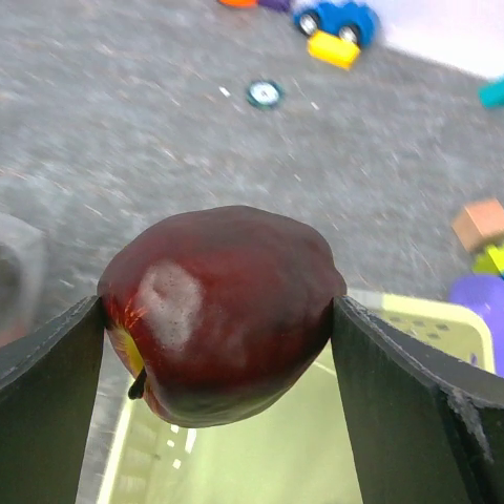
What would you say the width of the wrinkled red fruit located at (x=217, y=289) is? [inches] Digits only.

3.1

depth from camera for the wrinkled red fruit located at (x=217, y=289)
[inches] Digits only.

5.0

